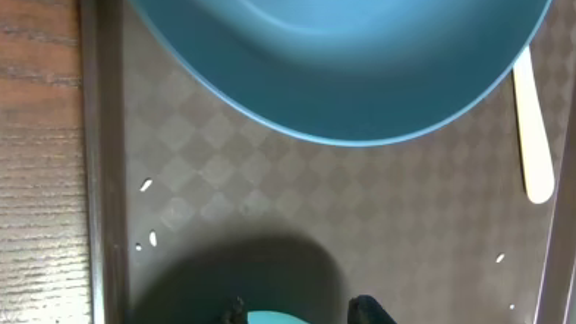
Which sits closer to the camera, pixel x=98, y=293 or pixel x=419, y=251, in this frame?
Pixel x=98, y=293.
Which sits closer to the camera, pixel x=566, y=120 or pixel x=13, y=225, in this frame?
Pixel x=13, y=225.
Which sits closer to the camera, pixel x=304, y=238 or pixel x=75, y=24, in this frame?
Pixel x=75, y=24.
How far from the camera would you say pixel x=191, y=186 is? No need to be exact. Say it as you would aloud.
Two hundred three millimetres.
